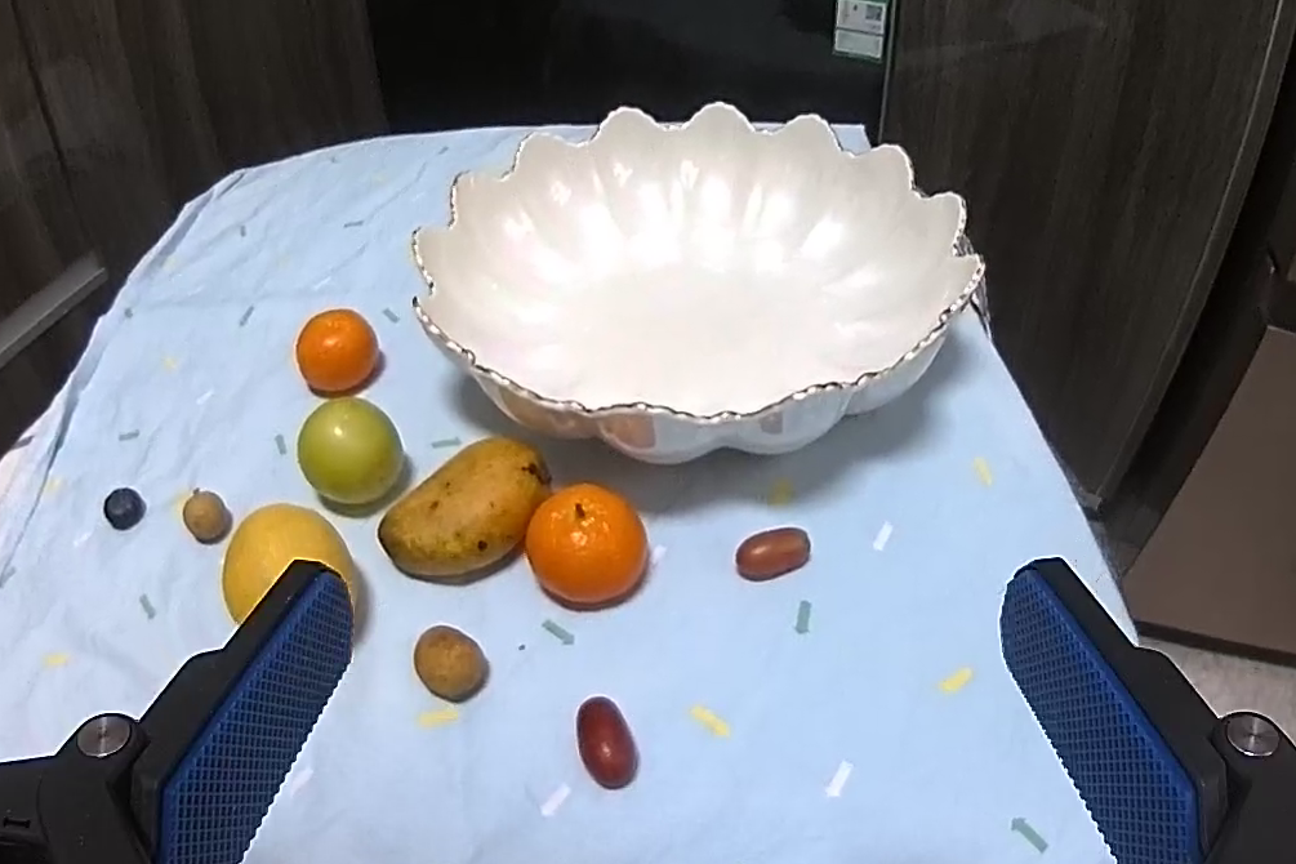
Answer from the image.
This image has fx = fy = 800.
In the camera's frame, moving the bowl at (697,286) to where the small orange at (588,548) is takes 4 centimeters to the left, 11 centimeters down and 17 centimeters back.
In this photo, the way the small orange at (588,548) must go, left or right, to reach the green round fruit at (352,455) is left.
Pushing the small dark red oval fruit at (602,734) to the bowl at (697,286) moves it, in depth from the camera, farther
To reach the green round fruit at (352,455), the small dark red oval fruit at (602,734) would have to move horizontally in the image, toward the left.
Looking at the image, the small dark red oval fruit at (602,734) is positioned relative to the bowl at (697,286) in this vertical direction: down.
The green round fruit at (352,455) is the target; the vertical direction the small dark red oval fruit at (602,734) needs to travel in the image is up.
